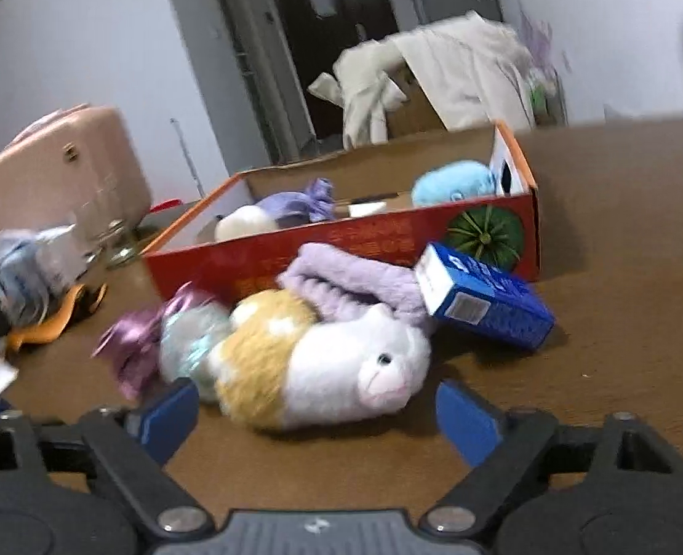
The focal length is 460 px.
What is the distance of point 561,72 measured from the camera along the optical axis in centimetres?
171.0

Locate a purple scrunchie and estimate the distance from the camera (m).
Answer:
(139, 341), 0.270 m

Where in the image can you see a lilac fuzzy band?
(349, 280)

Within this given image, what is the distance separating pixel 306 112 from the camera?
15.474ft

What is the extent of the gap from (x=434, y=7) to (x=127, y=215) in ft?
8.861

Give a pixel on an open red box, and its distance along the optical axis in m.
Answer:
(379, 243), 0.316 m

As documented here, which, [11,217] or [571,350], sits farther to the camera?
[11,217]

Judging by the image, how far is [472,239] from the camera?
0.299 meters

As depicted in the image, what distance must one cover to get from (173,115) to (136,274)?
2.526m

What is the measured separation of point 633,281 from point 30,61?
3762 millimetres

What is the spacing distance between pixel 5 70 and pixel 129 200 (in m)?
3.312

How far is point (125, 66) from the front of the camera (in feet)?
8.359

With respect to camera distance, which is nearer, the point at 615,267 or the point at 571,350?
the point at 571,350

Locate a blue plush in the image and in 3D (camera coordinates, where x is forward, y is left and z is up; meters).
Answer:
[453, 181], at (0.434, -0.111, 0.094)

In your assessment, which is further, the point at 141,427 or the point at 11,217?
the point at 11,217

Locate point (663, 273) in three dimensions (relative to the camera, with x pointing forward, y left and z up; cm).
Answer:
(26.9, -23.1, 0.3)

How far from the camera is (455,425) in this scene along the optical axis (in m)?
0.123

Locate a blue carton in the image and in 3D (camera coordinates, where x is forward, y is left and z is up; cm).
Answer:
(484, 304), at (23.0, -7.4, -1.4)

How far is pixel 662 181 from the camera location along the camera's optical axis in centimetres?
38.9

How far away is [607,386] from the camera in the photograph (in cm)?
20.8

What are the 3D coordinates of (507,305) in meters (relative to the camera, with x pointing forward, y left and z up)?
(0.232, -0.088, -0.015)

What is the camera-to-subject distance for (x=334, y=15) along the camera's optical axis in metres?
4.158
